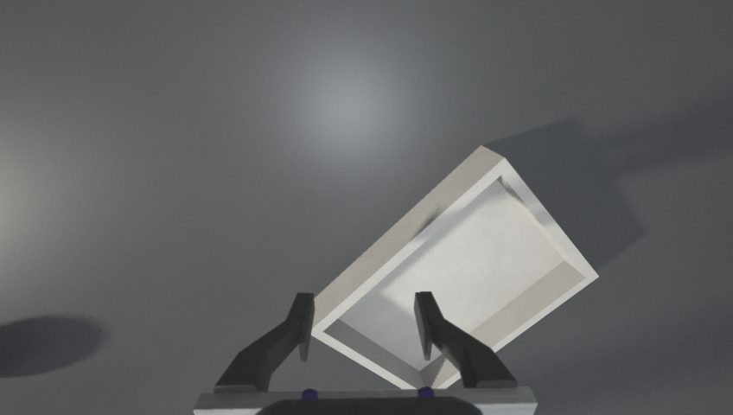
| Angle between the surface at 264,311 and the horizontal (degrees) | 0 |
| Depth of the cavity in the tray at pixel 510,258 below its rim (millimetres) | 19 |
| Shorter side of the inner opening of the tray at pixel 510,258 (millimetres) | 100 |
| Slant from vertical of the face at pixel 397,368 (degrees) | 0 |
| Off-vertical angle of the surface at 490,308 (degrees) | 90 |
